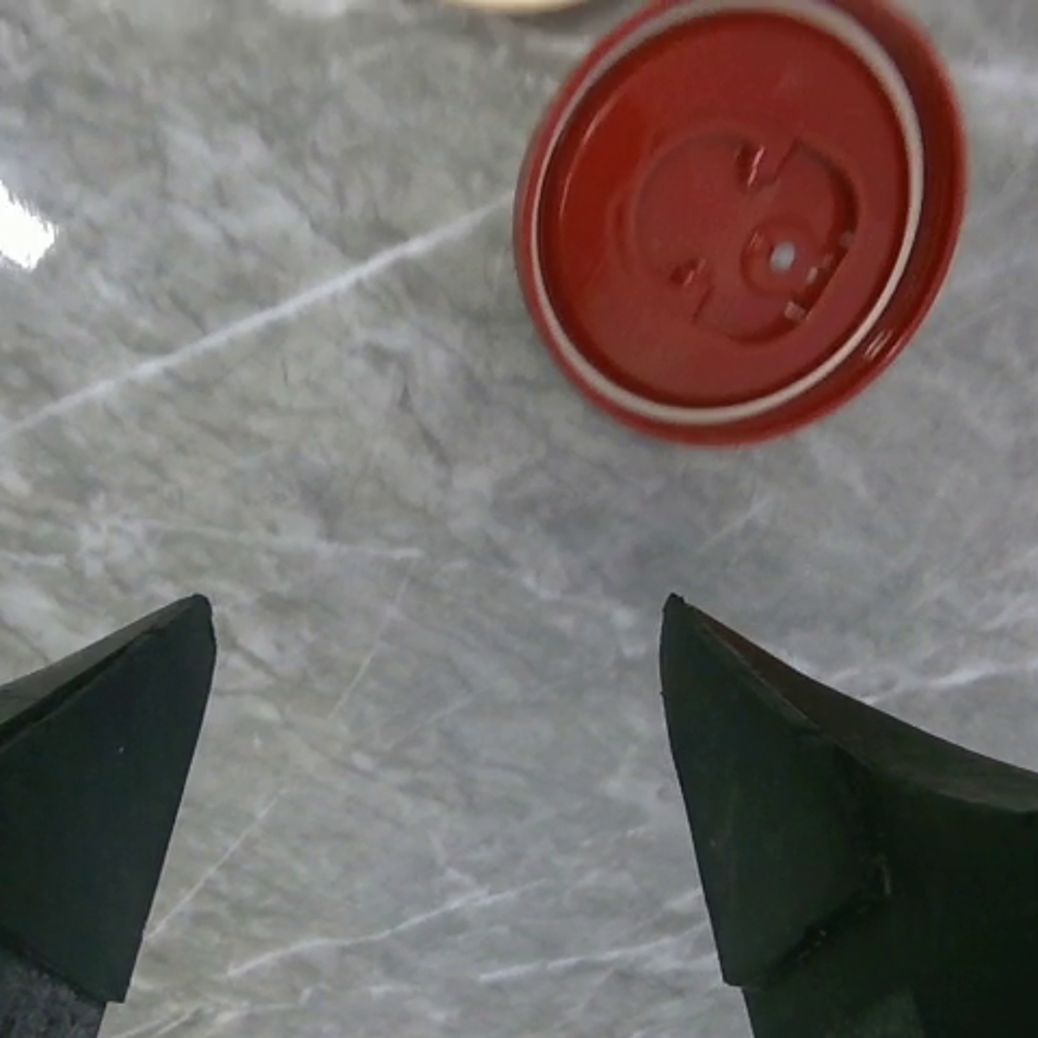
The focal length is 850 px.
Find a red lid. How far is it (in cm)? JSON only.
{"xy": [736, 232], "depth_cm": 22.9}
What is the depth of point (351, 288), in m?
0.228
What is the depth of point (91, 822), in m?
0.102
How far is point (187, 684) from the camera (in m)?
0.135
